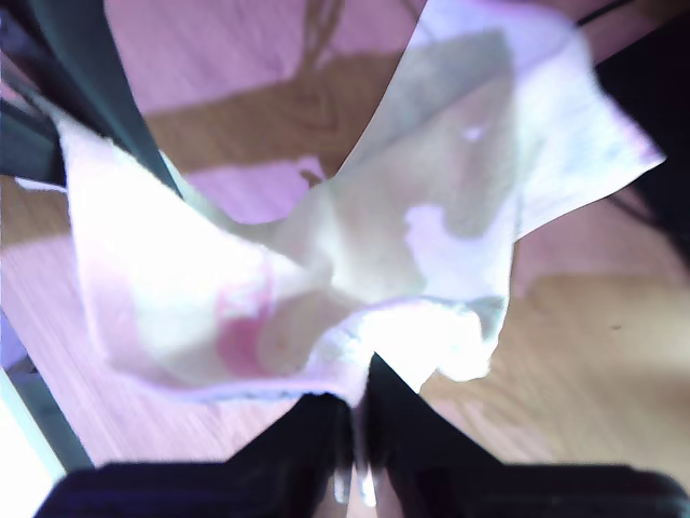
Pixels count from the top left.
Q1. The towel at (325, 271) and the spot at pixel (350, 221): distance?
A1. About 4.1 centimetres.

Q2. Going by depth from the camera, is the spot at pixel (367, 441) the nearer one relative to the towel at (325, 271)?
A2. Yes.

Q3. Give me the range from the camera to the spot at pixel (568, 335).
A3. About 35.1 centimetres.

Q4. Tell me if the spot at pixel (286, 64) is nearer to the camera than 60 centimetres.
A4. Yes.

